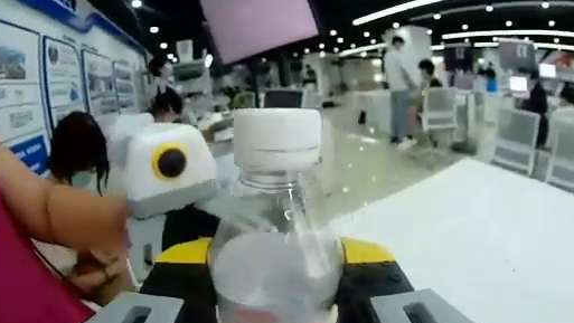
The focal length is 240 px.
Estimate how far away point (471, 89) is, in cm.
248.4
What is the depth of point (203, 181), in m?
0.179
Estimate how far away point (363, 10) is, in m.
4.404
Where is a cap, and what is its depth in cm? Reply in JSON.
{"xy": [275, 138], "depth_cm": 7.5}
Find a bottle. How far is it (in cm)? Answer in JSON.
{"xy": [275, 257], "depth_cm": 7.5}
